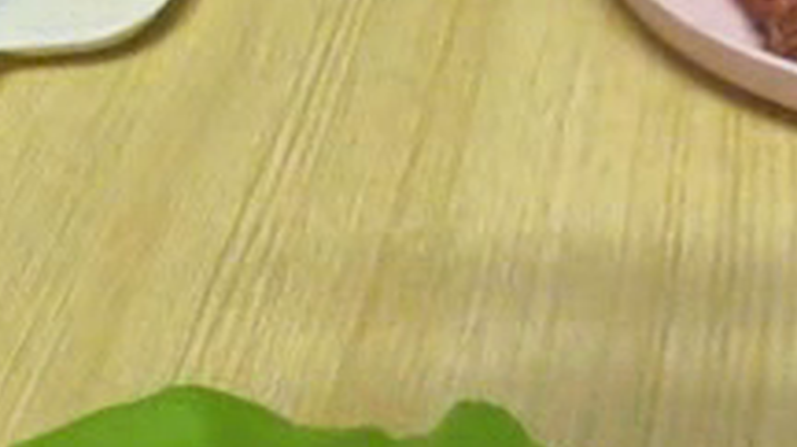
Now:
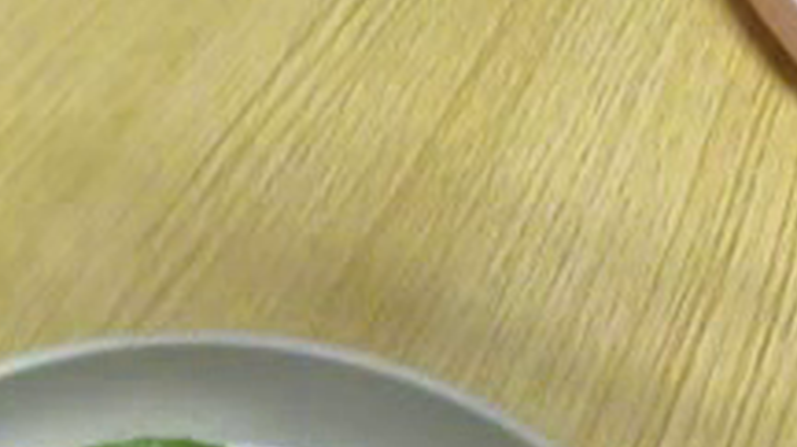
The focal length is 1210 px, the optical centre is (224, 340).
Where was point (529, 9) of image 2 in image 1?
[443, 89]
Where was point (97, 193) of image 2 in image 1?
[118, 363]
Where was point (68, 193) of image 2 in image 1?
[93, 369]
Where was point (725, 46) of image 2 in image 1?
[631, 65]
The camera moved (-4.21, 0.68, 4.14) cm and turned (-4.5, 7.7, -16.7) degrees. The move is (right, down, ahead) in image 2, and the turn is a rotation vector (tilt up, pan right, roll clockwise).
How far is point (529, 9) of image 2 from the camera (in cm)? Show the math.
In image 1: (443, 89)
Lens distortion: too large to triangulate
Estimated depth ≈ 34.1 cm
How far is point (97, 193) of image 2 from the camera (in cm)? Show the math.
In image 1: (118, 363)
Lens distortion: too large to triangulate
Estimated depth ≈ 30.2 cm
